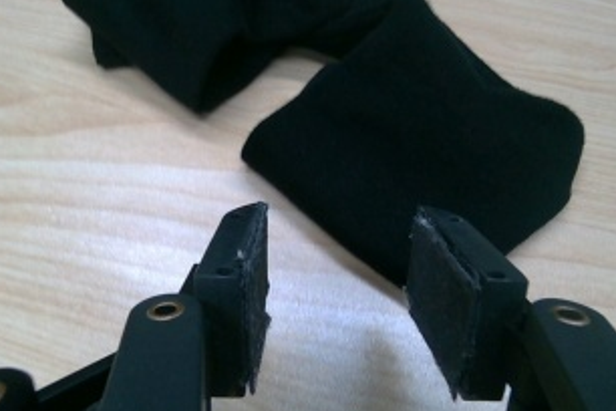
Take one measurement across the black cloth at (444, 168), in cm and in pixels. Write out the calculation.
True size ≈ 8.4 cm
Opposite edges: (326, 67), (525, 237)
Size in pixels = √((525 − 326)² + (237 − 67)²) = 262 px
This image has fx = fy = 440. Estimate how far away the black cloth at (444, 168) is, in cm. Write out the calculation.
Depth = focal length × true size ÷ size in pixels = 440 × 8.4 ÷ 262 = 14.1 cm
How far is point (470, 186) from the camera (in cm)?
13.8
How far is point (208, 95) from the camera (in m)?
0.18
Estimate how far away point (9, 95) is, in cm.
17.5
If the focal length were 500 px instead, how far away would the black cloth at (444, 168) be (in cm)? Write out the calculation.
Depth = focal length × true size ÷ size in pixels = 500 × 8.4 ÷ 262 = 16.0 cm
